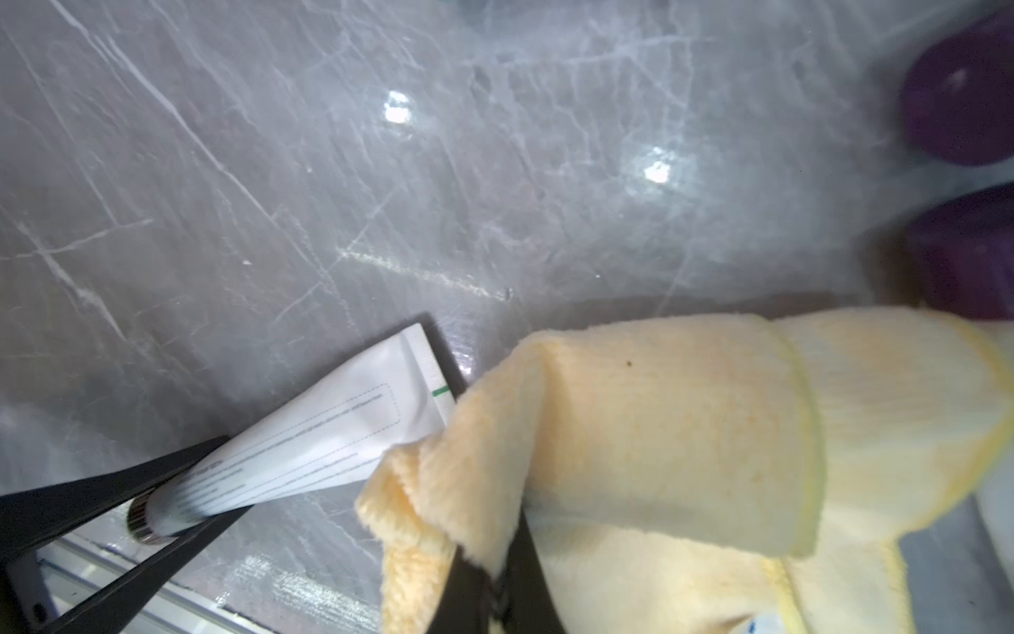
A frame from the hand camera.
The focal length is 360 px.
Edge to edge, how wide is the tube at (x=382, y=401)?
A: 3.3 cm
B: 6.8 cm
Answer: A
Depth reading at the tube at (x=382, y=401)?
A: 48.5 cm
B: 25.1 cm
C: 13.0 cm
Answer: C
